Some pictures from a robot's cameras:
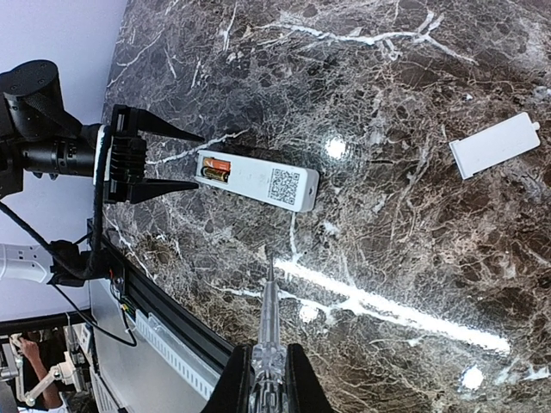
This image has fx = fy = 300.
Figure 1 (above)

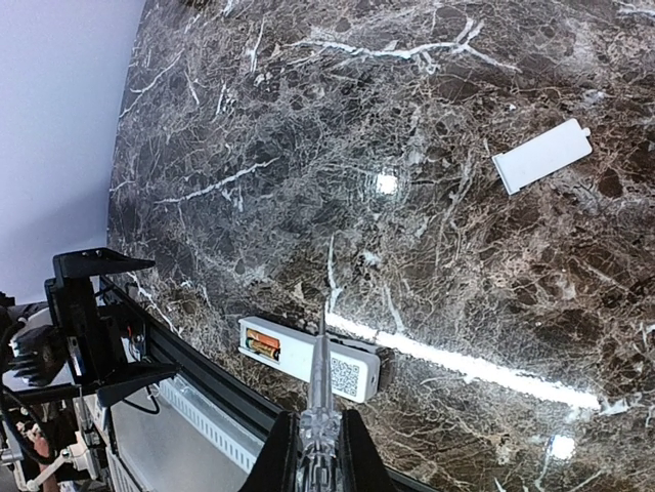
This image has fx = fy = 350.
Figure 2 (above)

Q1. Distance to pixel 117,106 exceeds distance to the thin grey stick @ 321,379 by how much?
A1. 563 millimeters

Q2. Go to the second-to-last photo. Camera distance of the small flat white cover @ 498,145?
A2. 148 millimeters

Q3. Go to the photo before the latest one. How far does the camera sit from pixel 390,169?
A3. 202 millimeters

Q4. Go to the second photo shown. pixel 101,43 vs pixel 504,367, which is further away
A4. pixel 101,43

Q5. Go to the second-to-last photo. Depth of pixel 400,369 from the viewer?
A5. 192 millimeters

